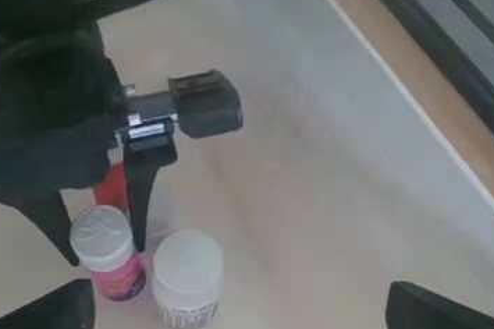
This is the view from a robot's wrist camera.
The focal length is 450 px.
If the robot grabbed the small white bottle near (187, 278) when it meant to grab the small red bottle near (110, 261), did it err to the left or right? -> right
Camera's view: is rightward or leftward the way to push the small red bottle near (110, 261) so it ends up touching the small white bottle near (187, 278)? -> rightward
